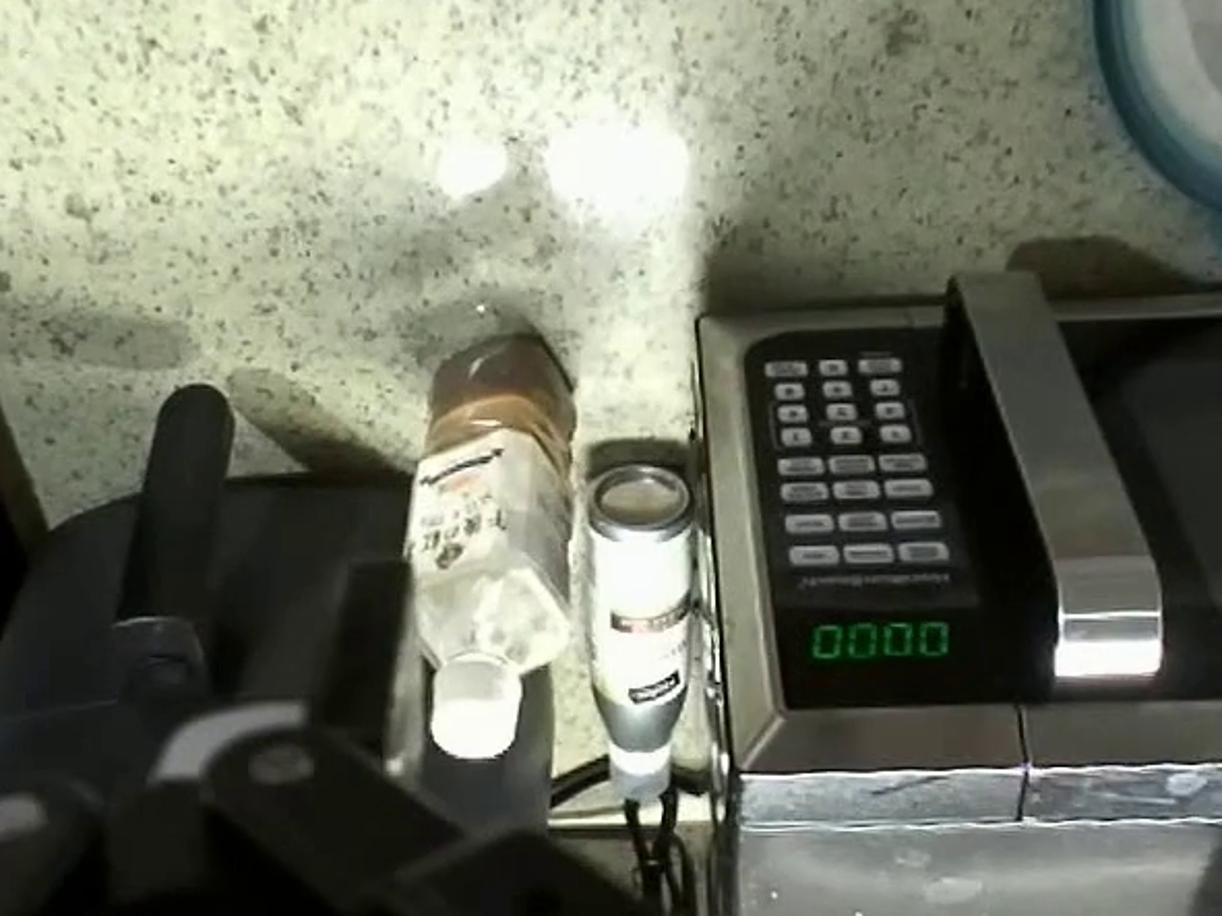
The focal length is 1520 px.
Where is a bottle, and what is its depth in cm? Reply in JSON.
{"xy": [486, 501], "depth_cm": 60.4}
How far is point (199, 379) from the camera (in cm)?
72.2
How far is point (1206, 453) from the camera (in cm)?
57.0
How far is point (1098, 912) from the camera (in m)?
0.51
